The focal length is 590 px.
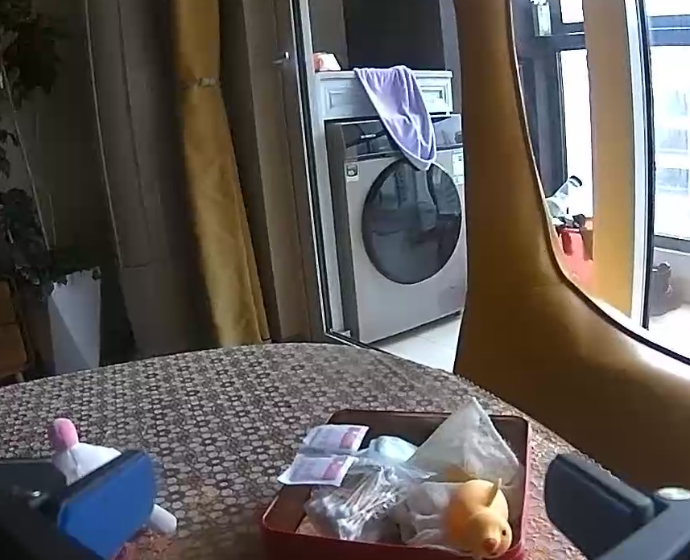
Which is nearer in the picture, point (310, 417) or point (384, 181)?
point (310, 417)

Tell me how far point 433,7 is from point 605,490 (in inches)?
97.03

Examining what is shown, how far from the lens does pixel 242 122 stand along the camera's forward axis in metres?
1.826

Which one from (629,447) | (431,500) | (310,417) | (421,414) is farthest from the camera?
(629,447)

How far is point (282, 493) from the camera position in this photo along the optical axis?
41.8 cm

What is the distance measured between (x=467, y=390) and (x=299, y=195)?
1.289 meters

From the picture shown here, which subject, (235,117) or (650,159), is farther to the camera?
(235,117)

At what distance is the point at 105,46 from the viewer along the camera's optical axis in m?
1.744

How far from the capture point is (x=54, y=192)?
74.65 inches

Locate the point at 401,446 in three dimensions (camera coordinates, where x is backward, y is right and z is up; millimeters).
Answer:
(-481, 46, -137)

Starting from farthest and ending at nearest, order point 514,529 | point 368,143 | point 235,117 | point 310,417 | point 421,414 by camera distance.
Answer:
point 368,143, point 235,117, point 310,417, point 421,414, point 514,529

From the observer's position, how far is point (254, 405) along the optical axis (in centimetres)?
69.7

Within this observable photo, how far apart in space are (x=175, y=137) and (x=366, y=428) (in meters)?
1.589

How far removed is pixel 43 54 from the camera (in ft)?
5.662

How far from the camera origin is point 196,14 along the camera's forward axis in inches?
66.21

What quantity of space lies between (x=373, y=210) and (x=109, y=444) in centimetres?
156.1

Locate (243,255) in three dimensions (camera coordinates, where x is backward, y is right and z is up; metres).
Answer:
(-1.905, -0.324, 0.080)

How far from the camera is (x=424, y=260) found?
226.3cm

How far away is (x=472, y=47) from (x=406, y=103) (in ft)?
3.979

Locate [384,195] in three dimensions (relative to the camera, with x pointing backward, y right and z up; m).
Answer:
(-2.098, 0.138, 0.297)

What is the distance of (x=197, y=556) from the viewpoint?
0.439 meters

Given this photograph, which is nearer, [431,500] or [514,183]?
[431,500]

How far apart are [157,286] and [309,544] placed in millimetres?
1715
